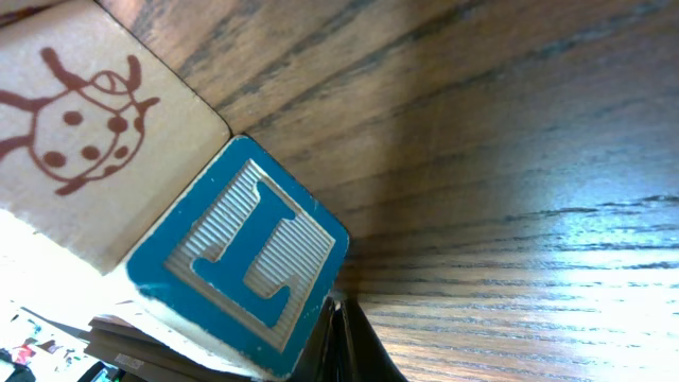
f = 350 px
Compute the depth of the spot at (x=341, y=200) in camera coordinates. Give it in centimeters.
6.6 cm
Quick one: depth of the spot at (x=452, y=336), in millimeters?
90 mm
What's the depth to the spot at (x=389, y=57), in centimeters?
4.2 cm
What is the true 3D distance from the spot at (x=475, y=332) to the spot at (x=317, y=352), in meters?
0.043 m
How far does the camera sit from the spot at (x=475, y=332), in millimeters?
84 mm
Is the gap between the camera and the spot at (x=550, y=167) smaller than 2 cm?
No
